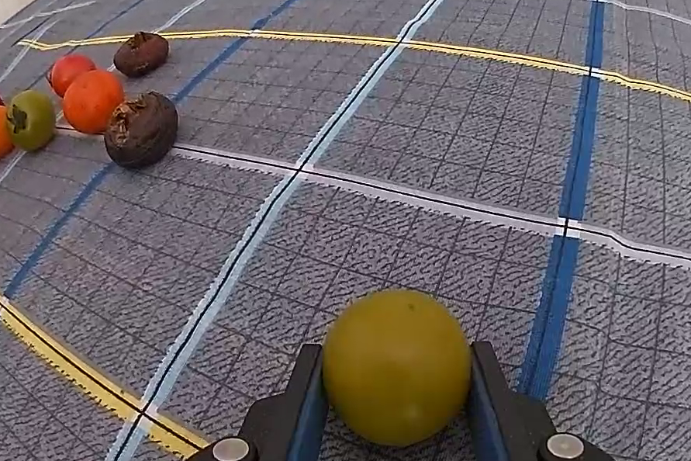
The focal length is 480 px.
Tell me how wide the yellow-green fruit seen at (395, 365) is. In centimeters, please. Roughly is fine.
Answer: 3 cm
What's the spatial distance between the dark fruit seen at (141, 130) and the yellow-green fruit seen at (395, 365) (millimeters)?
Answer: 170 mm
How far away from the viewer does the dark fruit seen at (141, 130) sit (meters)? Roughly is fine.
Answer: 0.19 m
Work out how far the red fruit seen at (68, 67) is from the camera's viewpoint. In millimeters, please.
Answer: 255 mm
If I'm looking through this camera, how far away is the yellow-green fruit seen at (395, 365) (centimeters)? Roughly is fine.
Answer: 10 cm
